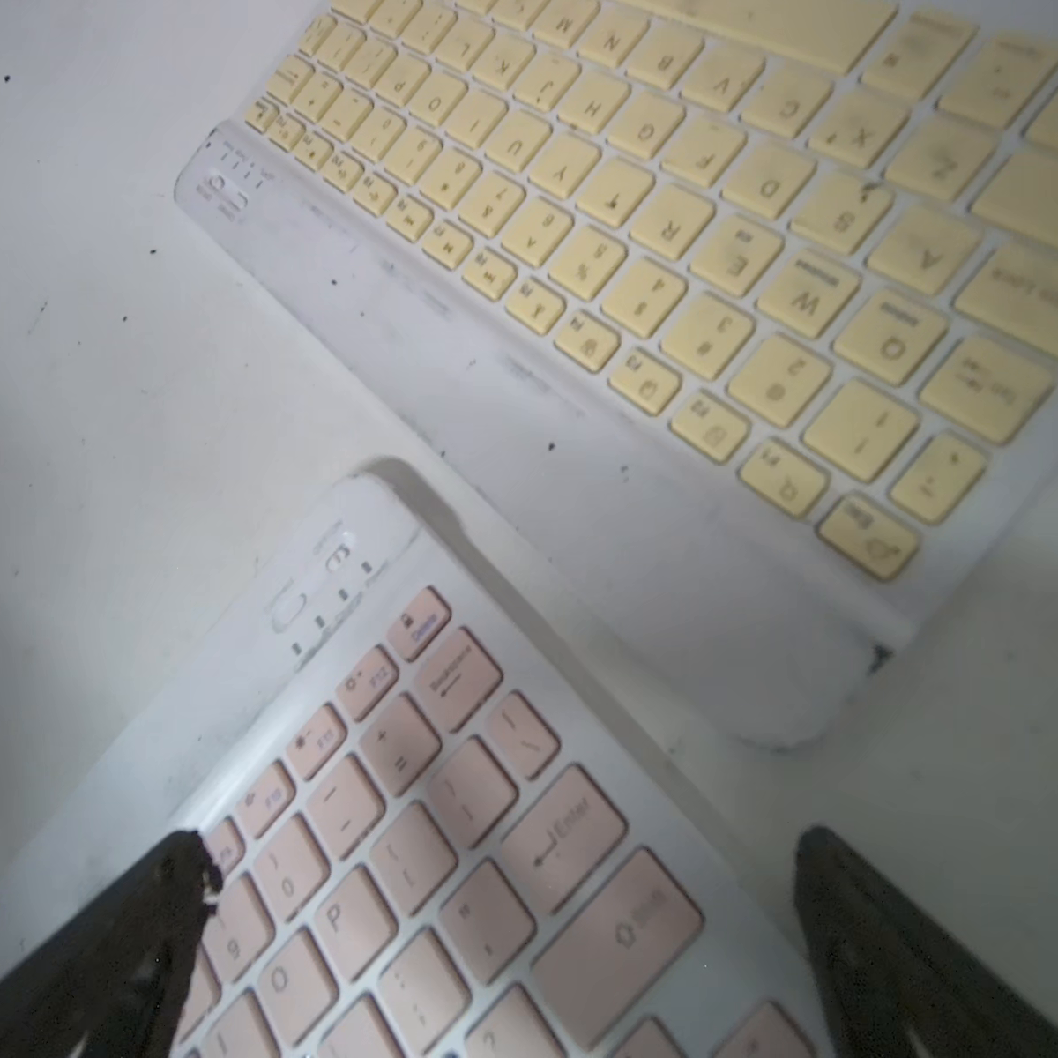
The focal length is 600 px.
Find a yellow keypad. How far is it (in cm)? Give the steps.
Location: (987, 387)
Opposite edges: (965, 427), (1008, 350)
Apparent size = √((1008 - 965)² + (427 - 350)²) = 88 px
True size ≈ 1.5 cm
Depth = focal length × true size / apparent size = 600 × 1.5 / 88 = 10.2 cm
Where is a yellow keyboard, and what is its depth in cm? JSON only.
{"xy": [745, 200], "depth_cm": 12.3}
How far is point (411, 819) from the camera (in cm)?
11.7
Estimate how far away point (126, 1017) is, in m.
0.082
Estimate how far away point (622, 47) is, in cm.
14.8
